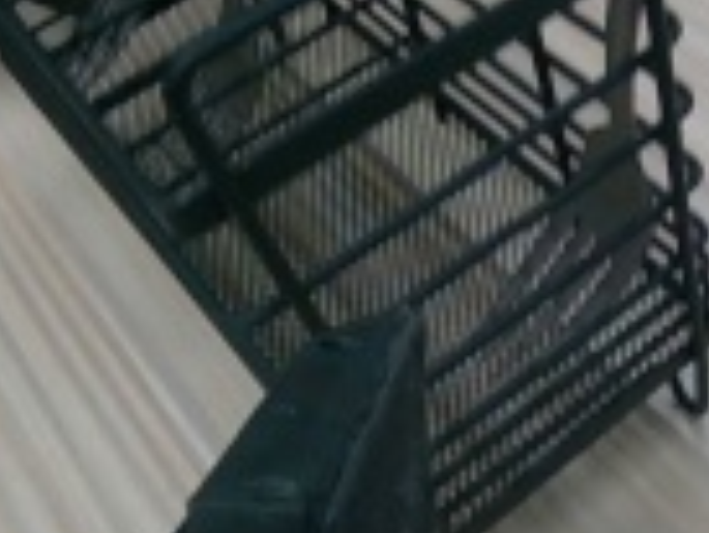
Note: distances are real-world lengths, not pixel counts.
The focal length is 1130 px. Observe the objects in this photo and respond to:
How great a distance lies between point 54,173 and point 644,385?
0.207 meters

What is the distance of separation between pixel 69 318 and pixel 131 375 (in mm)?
29

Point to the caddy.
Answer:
(364, 85)

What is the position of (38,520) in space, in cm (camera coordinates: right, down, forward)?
(-7.1, 6.0, 28.3)

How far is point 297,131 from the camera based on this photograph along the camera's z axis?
0.462 feet

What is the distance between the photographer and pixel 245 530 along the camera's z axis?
2.79 inches

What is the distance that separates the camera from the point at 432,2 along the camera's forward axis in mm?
361

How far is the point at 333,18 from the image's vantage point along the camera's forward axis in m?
0.351

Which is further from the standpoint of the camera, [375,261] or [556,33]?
[556,33]

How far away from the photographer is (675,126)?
17.0 centimetres

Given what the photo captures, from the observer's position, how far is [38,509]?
0.934 ft

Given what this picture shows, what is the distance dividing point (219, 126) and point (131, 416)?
9.7 centimetres

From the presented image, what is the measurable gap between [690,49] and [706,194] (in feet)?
0.181

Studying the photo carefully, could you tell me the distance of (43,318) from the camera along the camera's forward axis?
1.059 feet

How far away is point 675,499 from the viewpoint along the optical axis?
233 millimetres

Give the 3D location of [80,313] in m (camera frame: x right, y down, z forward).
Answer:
(-0.070, 0.013, 0.321)
